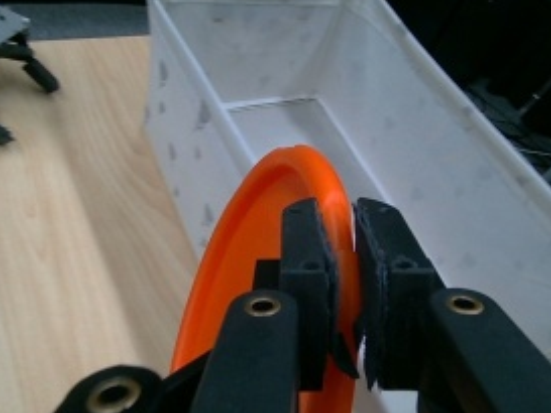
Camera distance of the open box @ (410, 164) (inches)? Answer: 21.4 in
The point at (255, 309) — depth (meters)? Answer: 0.074 m
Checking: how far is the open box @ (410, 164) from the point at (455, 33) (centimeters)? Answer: 144.0 cm
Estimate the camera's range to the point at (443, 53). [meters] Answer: 1.791 m
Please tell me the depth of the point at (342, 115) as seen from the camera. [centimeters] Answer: 63.7 cm
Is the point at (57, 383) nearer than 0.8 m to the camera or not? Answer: yes
